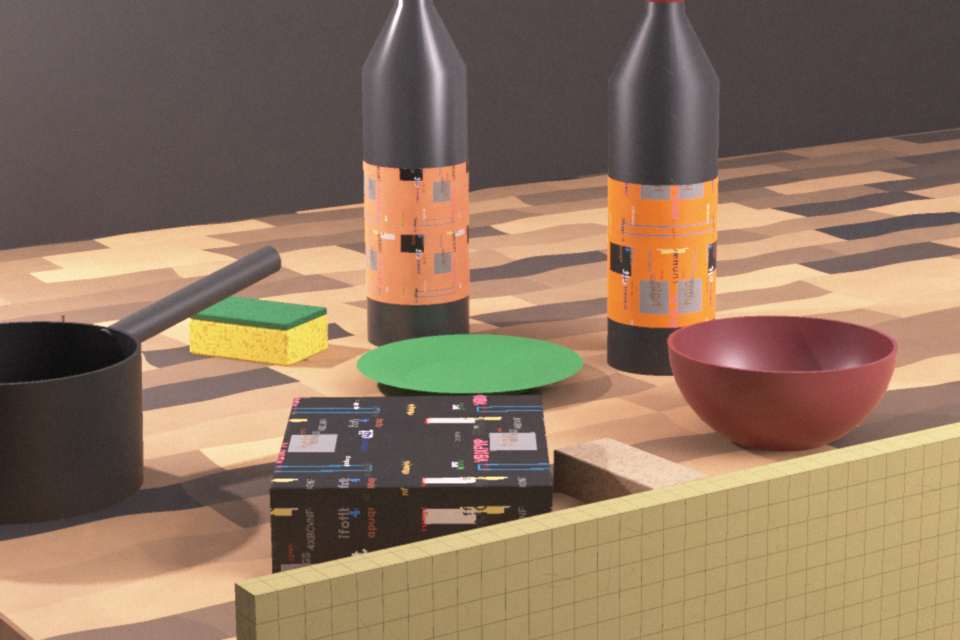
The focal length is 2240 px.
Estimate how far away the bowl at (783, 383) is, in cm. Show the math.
True size ≈ 15.0 cm
Edges: (675, 379), (887, 387)
Size in pixels = √((887 − 675)² + (387 − 379)²) = 212 px
Depth = focal length × true size ÷ size in pixels = 2240 × 15.0 ÷ 212 = 158.5 cm
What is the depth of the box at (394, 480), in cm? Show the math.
True size ≈ 16.9 cm
Edges: (270, 485), (550, 476)
Size in pixels = √((550 − 270)² + (485 − 476)²) = 280 px
Depth = focal length × true size ÷ size in pixels = 2240 × 16.9 ÷ 280 = 135.2 cm
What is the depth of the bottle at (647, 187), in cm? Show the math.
True size ≈ 8.7 cm
Edges: (608, 187), (717, 188)
Size in pixels = √((717 − 608)² + (188 − 187)²) = 109 px
Depth = focal length × true size ÷ size in pixels = 2240 × 8.7 ÷ 109 = 178.8 cm
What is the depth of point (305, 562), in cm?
135.5
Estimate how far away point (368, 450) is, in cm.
141.5
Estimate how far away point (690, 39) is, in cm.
176.2
